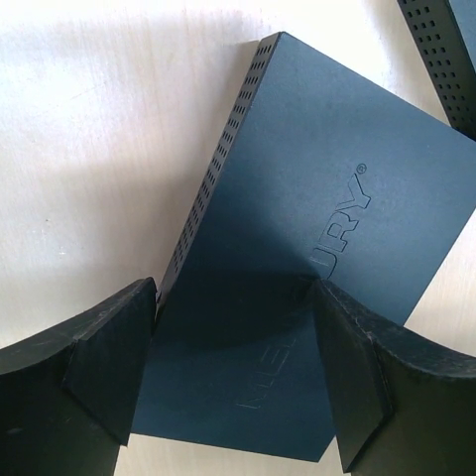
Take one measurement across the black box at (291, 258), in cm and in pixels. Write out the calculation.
Physical size: about 15.3 cm
Edge pixels: (186, 440), (388, 92)
Size in pixels = sqrt((388 - 186)^2 + (440 - 92)^2) = 402 px
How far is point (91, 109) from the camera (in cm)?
13.3
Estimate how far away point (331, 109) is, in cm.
12.4
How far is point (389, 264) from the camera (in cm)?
15.1
